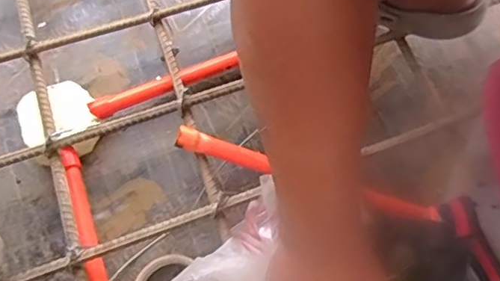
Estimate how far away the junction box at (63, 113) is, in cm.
67.2
